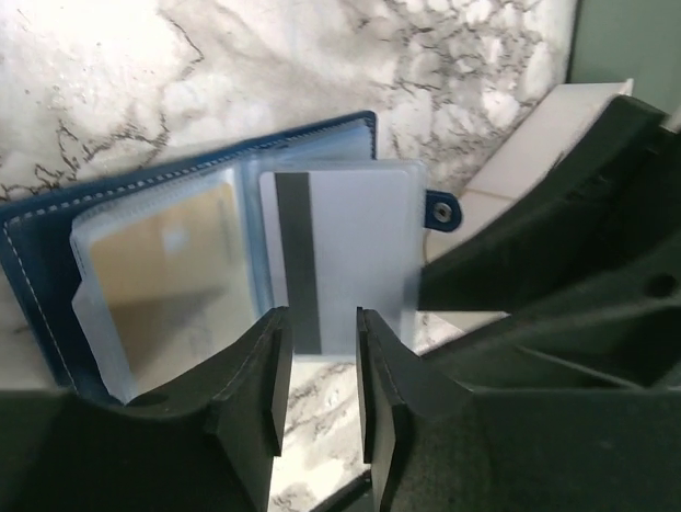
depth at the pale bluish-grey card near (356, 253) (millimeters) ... 166
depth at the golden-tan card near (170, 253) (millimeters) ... 134
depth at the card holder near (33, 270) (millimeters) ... 114
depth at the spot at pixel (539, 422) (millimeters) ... 32
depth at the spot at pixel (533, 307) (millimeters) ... 144
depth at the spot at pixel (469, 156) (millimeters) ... 306
